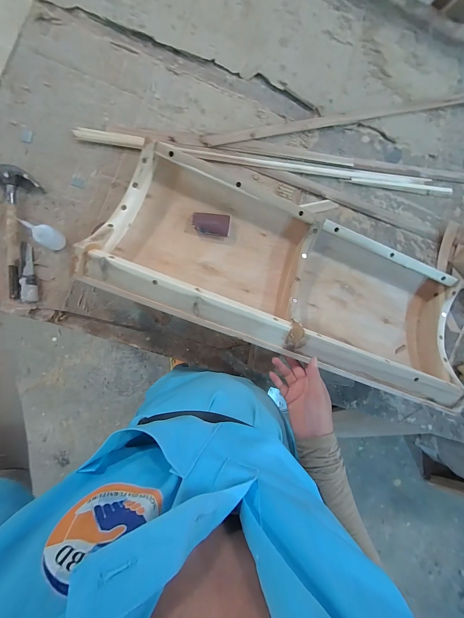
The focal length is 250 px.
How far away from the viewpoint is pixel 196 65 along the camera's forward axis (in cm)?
52.4

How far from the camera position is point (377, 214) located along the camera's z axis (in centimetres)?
58.3

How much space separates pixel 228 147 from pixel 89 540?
0.607 meters

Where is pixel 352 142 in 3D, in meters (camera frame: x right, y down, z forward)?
(0.283, -0.395, 0.580)

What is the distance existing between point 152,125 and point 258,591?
0.677 m

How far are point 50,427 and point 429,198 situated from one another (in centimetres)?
172.5

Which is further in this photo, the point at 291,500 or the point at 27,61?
the point at 27,61

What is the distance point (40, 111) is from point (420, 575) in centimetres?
270.0

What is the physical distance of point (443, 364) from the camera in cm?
50.7

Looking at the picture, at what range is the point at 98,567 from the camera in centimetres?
13.2

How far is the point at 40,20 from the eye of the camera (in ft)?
1.551

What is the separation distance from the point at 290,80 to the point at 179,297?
569 millimetres

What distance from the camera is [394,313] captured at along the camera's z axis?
57.2 cm

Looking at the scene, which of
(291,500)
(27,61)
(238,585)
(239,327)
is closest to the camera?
(238,585)

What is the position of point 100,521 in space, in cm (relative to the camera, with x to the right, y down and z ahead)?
(-8.6, 13.8, 16.8)

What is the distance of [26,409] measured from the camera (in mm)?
1220

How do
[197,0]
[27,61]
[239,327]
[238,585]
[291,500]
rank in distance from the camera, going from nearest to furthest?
[238,585]
[291,500]
[239,327]
[27,61]
[197,0]

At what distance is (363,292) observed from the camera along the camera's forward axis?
22.16 inches

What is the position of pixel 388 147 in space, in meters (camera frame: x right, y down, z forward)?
(0.378, -0.391, 0.593)

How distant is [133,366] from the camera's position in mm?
1275

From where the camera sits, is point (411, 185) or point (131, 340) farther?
point (411, 185)

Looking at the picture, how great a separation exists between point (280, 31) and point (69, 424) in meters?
1.643

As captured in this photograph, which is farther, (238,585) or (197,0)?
(197,0)
